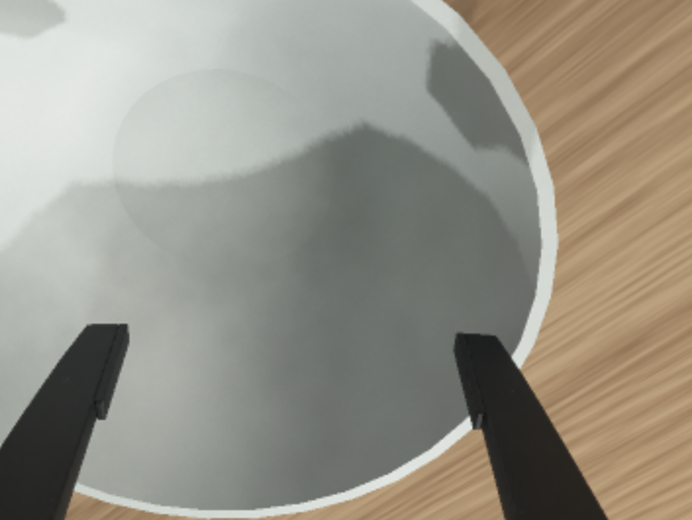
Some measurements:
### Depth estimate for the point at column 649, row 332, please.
About 8.9 inches.

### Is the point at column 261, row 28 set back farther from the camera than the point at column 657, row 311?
No.

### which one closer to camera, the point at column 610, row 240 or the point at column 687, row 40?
The point at column 687, row 40.

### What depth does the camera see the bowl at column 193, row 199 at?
About 7.6 inches.

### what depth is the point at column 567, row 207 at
About 8.0 inches.

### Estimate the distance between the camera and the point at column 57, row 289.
About 7.6 inches.

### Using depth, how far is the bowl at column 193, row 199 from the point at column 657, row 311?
About 5.3 inches.

